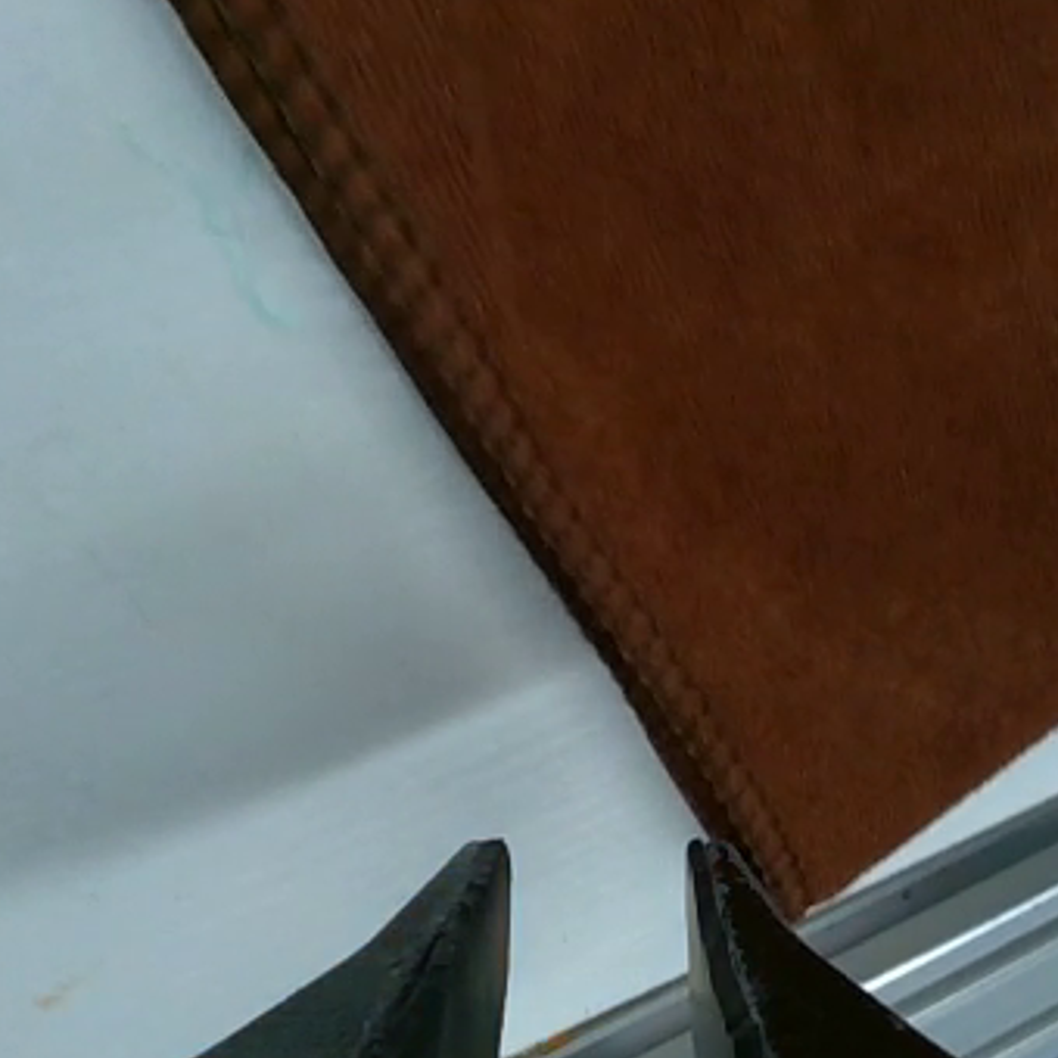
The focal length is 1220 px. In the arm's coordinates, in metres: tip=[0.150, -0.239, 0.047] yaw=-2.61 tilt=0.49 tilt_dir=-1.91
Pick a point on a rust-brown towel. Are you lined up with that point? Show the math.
Rust-brown towel: pixel (844, 256)
Spot straight below the gripper: (511, 699)
Gap right in the image: about 0.047 m
Gap up in the image: about 0.060 m
Image right, in the arm's axes = (cos(yaw), sin(yaw)) = (cos(-2.61), sin(-2.61)) = (-0.862, -0.507)
Image up, in the arm's axes = (-sin(yaw), cos(yaw)) = (0.507, -0.862)
Move = gap right * image right + gap up * image up = 0.047 * (-0.862, -0.507) + 0.060 * (0.507, -0.862) = (-0.010, -0.076) m
Target = tip + move = (0.150, -0.239) + (-0.010, -0.076) = (0.140, -0.315) m
Length of the move = sqrt((-0.010)^2 + (-0.076)^2) = 0.077 m
Lined up (within 0.02 m)? 0.077 >= 0.02, so no
